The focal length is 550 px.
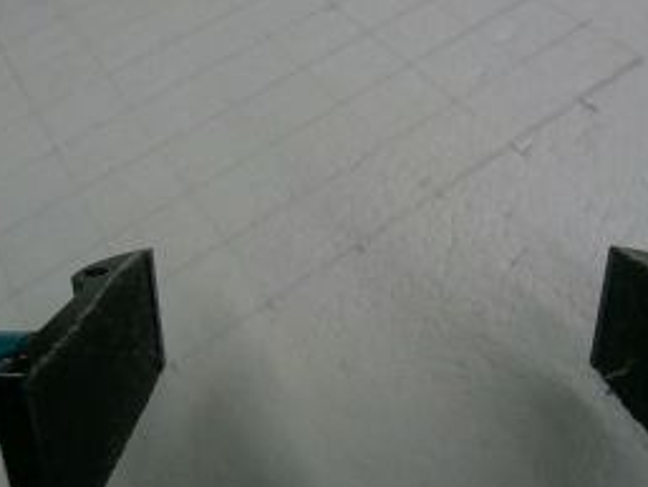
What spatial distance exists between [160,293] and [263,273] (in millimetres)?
24

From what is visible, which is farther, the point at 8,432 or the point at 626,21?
the point at 626,21

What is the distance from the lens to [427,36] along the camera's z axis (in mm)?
162

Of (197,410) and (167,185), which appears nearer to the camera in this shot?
(197,410)

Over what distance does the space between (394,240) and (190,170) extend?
2.26 inches

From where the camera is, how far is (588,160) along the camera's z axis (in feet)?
0.43

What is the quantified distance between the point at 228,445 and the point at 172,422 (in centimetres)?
1.3

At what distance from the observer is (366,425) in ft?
0.34

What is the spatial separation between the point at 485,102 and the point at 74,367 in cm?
11.9

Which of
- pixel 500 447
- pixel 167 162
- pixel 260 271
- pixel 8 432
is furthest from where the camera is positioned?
pixel 167 162

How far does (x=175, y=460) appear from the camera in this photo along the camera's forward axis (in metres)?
0.10

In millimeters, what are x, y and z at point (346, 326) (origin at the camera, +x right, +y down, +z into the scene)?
(5, 17, 114)

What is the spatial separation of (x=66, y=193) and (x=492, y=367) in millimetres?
114

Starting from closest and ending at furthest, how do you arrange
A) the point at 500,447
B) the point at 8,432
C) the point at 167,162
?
the point at 8,432 → the point at 500,447 → the point at 167,162

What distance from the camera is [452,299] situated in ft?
0.38

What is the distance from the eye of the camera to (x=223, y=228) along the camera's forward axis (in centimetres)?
13.2

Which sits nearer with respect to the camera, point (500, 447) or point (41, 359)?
point (41, 359)

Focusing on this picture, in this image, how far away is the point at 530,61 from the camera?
0.15m

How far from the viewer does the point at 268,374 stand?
11.0 cm

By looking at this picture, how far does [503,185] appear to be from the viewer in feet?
0.43

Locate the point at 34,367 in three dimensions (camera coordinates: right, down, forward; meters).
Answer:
(-0.033, 0.014, 0.061)

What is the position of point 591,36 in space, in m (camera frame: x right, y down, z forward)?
(0.075, -0.058, 0.155)

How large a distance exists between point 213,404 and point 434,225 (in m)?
0.06
